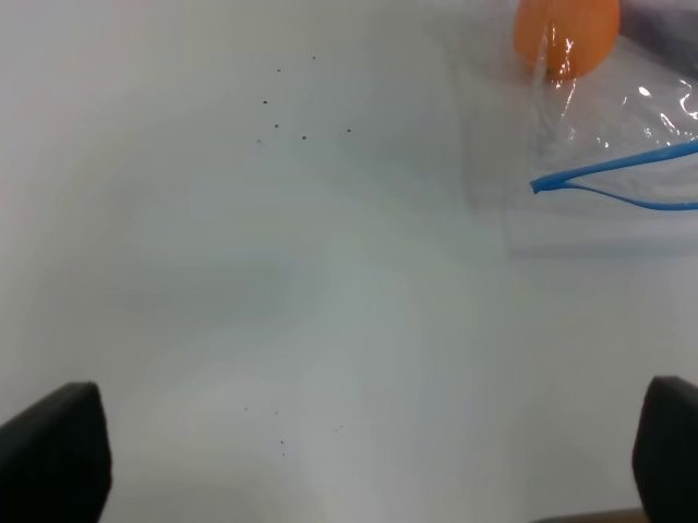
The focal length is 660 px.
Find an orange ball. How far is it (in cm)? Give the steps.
Location: (567, 33)
Edge pixels: (514, 40), (615, 40)
Apparent size = 615 − 514 = 101 px
Actual size ≈ 6.6 cm
Depth = focal length × actual size ÷ apparent size = 660 × 6.6 ÷ 101 = 43.1 cm
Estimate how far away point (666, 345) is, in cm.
39.5
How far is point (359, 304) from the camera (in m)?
0.397
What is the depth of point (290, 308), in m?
0.395
